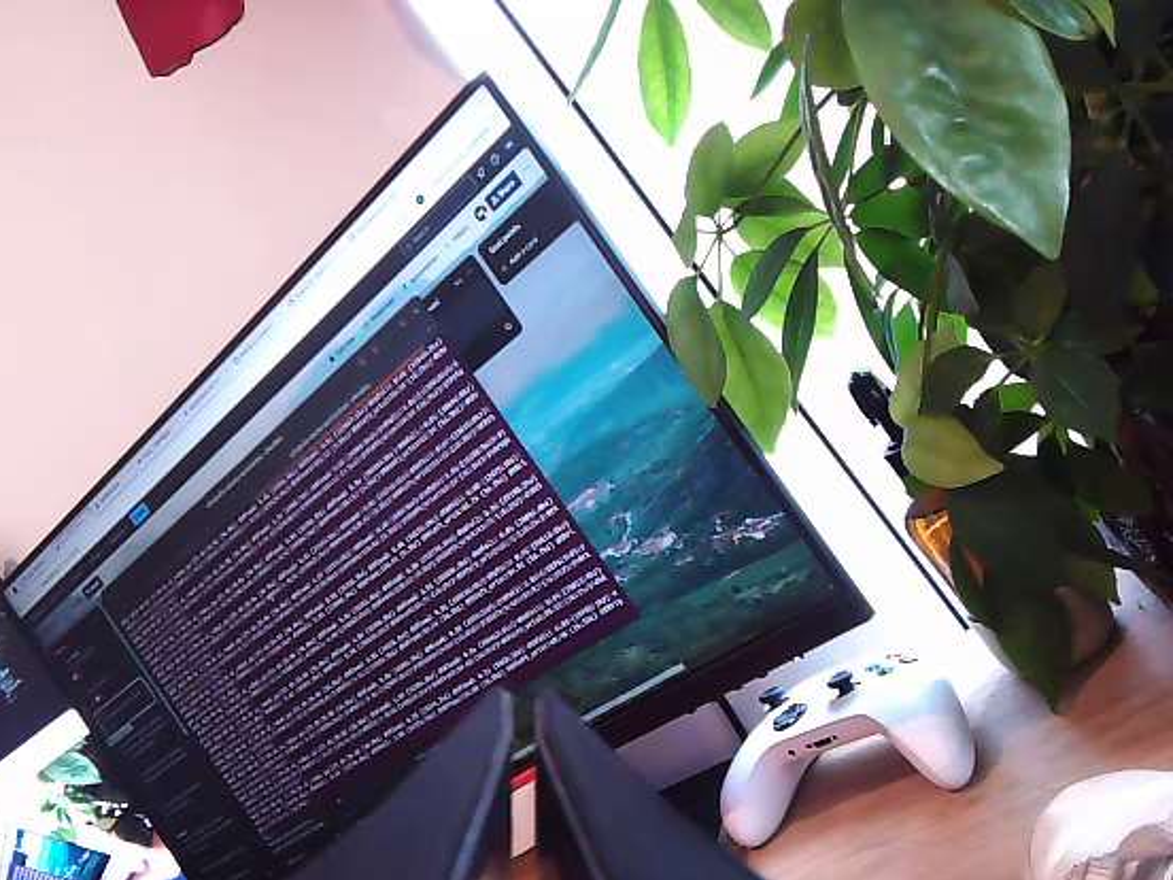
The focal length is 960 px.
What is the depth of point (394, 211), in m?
0.519
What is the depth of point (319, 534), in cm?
59.8
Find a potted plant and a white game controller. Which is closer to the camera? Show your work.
Potted plant: pixel (987, 139), depth ≈ 34.5 cm
White game controller: pixel (906, 702), depth ≈ 51.7 cm
Compare the depths: 34.5 < 51.7
Answer: potted plant
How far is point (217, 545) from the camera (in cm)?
63.9
